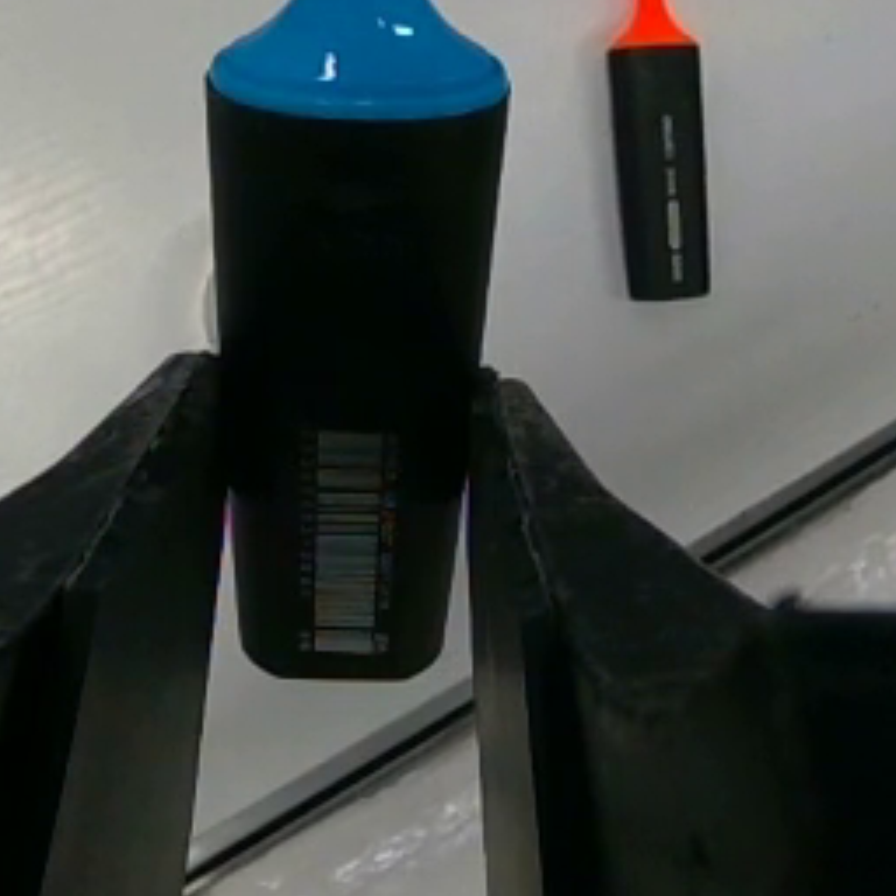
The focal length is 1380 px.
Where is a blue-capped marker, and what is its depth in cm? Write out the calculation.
Location: (351, 110)
Endpoints: (215, 227), (491, 227)
Size in pixels = 491 − 215 = 276 px
Physical size ≈ 2.6 cm
Distance from the camera = focal length × physical size ÷ size in pixels = 1380 × 2.6 ÷ 276 = 13.0 cm
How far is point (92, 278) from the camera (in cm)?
37.3
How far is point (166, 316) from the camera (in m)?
0.38
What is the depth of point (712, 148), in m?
0.41
